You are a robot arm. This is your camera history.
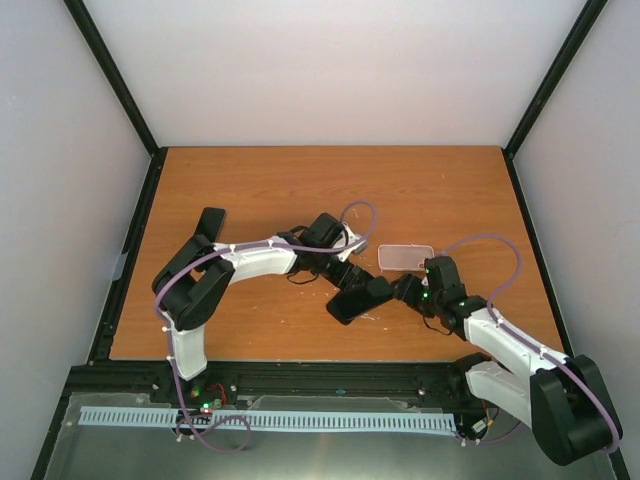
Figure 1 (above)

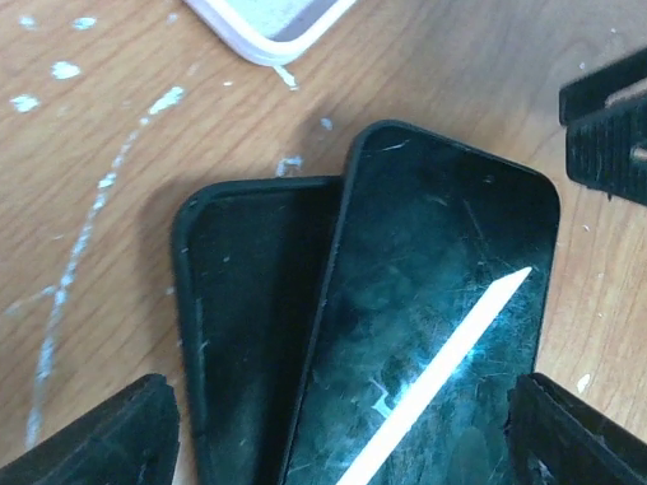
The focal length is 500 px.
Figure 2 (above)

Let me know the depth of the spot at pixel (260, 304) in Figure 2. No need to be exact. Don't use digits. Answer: Thirteen centimetres
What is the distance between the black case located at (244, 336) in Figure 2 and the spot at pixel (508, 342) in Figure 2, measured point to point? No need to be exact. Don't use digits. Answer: Eight centimetres
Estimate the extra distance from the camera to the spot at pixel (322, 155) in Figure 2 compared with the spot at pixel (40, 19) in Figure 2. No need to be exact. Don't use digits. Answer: Three centimetres
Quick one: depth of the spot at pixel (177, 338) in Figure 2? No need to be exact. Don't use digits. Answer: Thirteen centimetres
